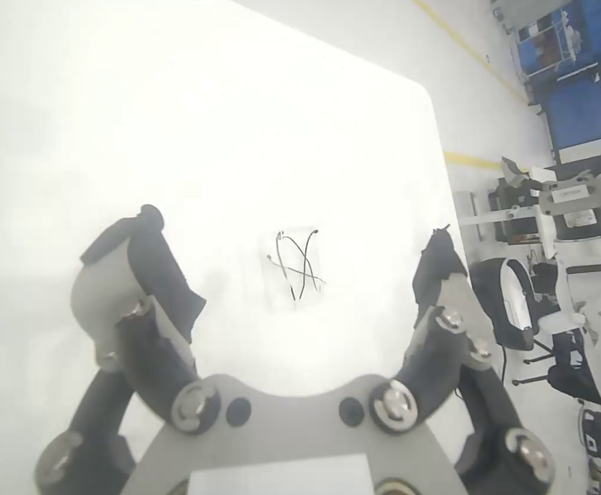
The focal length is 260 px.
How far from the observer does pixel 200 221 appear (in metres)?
0.270

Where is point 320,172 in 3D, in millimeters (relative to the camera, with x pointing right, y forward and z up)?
(31, 390, 117)

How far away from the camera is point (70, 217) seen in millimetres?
208

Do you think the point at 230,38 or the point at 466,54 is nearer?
the point at 230,38

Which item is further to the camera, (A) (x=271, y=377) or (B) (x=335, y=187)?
(B) (x=335, y=187)

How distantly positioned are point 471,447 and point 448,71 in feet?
10.898

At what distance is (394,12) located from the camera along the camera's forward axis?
1.931m

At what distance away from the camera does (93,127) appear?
220 millimetres

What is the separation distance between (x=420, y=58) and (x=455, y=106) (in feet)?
2.036

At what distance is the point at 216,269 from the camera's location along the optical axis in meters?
0.277

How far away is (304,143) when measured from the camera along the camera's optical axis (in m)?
0.375

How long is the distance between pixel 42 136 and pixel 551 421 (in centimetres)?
434.7

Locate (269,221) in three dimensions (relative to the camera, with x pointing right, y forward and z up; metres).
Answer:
(-0.038, 0.325, 0.034)

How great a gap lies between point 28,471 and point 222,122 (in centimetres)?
32.6

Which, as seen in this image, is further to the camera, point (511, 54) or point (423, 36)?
point (511, 54)

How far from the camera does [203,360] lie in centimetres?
26.4

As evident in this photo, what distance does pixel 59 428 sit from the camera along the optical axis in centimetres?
19.9

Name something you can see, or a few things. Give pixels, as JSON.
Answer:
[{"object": "zip ties", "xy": [298, 266]}]
